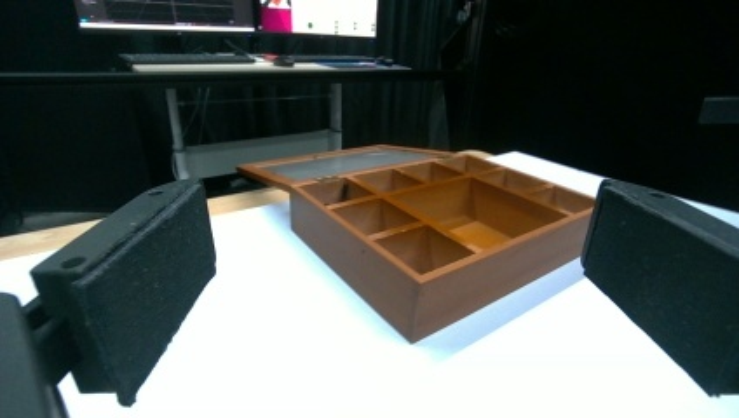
Prompt: how far is point (x=612, y=63) from point (x=309, y=108) in real life
(in millimeters)
Response: About 1619 millimeters.

Prompt: Estimate the camera's range to point (x=440, y=387). (in millimeters)
Response: About 228 millimeters.

Prompt: The box at (x=445, y=235) and point (x=511, y=209): which of them is farther from the lens?
Response: Point (x=511, y=209).

